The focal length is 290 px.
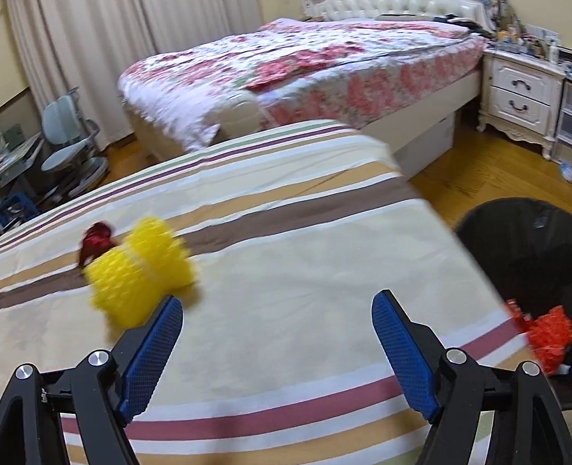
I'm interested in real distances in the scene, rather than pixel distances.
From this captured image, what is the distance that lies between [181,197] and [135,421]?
0.708ft

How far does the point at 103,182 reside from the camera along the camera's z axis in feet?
6.252

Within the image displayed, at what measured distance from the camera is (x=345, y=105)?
2.406 ft

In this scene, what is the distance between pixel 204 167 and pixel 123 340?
266mm

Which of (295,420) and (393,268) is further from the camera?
(393,268)

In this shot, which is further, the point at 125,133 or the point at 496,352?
the point at 125,133

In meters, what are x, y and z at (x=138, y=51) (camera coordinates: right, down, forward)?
(-1.360, -1.669, 2.040)

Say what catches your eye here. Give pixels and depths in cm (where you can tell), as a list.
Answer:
- floral quilt (306, 61): 67.3 cm
- striped bed cover (296, 264): 19.1 cm
- yellow spiky foam net (140, 274)
- dark red crumpled scrap (95, 238): 21.9 cm
- white nightstand (519, 94)

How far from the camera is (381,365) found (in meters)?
0.131

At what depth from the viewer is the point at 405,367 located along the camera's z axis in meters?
0.080

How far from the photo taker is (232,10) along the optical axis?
2357 mm

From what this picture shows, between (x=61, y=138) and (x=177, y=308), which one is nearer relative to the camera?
(x=177, y=308)

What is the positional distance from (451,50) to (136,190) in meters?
1.384

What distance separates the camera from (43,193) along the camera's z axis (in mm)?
1939

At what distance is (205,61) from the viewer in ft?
3.659

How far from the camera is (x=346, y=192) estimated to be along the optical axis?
237 millimetres

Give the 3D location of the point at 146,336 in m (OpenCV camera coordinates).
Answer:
(-0.045, 0.035, 0.083)
